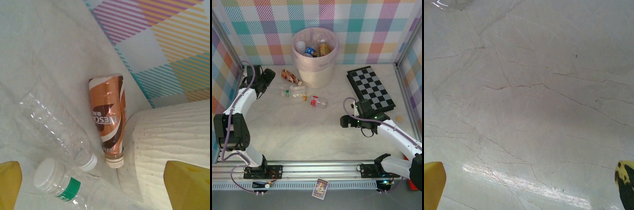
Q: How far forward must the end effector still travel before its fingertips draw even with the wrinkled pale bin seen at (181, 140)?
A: 13.3 centimeters
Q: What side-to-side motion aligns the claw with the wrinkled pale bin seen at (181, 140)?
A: right 13.2 centimeters
